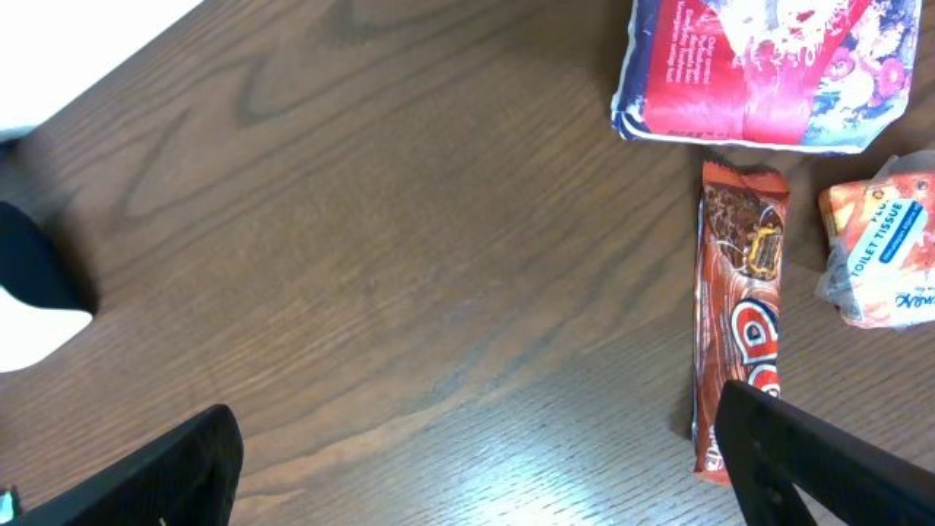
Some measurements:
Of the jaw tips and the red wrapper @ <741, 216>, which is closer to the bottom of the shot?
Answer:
The jaw tips.
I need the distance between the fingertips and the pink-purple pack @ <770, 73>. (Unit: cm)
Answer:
22.6 centimetres.
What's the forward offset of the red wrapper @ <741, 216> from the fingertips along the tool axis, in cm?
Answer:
17.8 centimetres.
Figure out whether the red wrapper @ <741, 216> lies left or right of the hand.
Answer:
Right.
